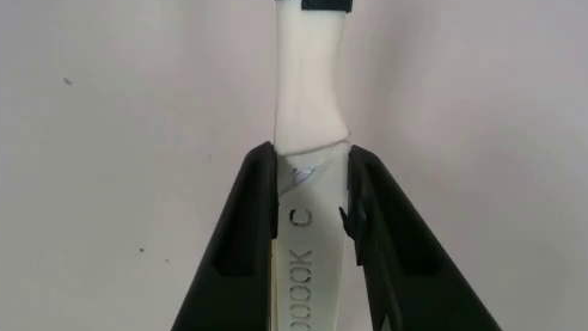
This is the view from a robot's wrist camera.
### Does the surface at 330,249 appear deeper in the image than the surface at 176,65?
No.

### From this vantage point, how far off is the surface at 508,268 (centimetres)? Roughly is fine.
21 centimetres.

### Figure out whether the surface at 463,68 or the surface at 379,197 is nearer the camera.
The surface at 379,197.

